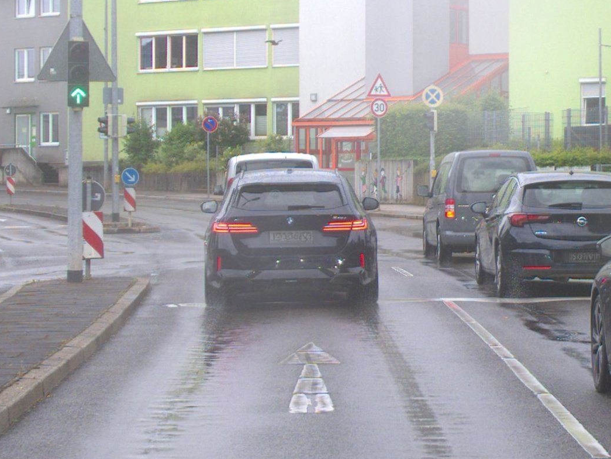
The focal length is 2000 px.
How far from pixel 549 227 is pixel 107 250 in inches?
256

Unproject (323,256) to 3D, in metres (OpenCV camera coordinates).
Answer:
(0.19, 0.28, 20.86)

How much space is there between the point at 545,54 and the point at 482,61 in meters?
4.54

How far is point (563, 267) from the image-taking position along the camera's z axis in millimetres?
22124

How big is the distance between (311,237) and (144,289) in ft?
9.07

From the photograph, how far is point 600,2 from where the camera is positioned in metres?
73.2

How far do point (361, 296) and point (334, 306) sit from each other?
0.37 metres

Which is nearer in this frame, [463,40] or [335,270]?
[335,270]

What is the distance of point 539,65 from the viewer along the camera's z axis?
7486 centimetres

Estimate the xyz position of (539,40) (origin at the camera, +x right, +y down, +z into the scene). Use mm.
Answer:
(8757, -7036, 74779)

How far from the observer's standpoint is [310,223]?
20.9 metres

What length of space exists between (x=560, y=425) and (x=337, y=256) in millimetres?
9302

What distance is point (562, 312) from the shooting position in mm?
22076

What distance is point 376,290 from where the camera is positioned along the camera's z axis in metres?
20.9

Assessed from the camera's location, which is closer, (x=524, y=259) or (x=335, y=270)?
(x=335, y=270)

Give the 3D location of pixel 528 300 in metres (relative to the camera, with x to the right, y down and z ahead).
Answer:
(2.48, 0.79, 22.19)

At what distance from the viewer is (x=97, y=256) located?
84.0 ft

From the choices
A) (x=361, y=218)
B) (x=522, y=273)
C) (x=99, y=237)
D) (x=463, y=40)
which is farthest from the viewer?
(x=463, y=40)

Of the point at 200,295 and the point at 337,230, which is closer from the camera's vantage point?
the point at 337,230

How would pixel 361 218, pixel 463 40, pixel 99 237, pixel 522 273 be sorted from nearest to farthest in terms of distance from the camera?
pixel 361 218 < pixel 522 273 < pixel 99 237 < pixel 463 40

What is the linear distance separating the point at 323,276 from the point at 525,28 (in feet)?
193

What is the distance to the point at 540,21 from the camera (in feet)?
245

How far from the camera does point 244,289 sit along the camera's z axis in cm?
2097
